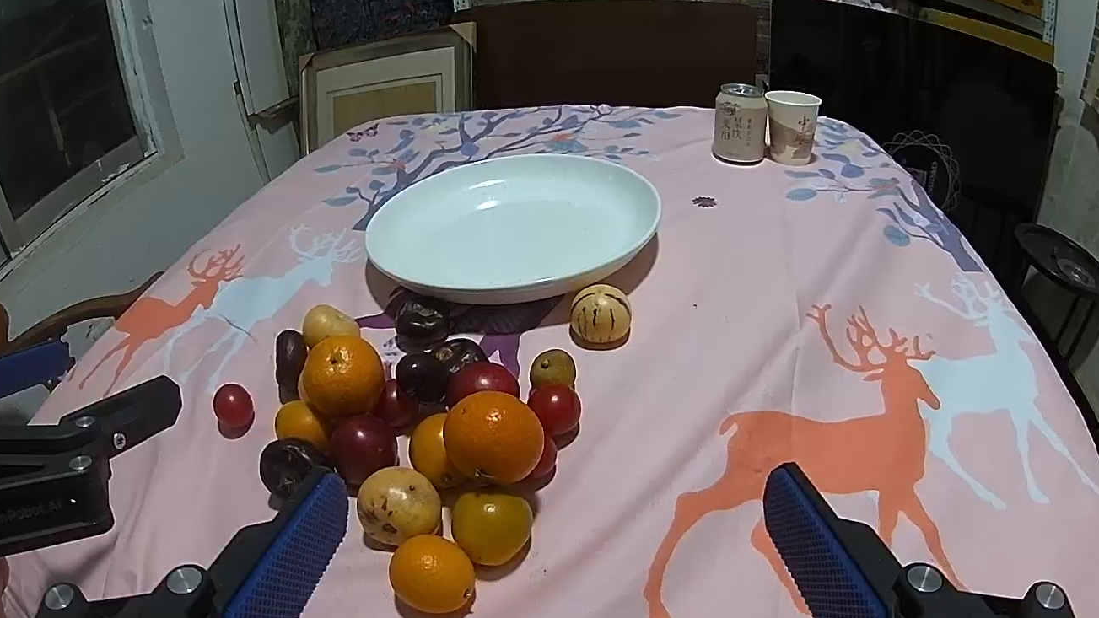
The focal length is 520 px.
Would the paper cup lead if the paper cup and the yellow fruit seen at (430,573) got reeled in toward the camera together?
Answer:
No
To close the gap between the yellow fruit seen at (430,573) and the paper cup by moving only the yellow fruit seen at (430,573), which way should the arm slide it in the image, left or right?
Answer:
Right
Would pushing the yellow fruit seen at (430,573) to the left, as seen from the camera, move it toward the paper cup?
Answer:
No
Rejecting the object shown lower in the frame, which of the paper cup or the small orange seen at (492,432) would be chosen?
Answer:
The paper cup
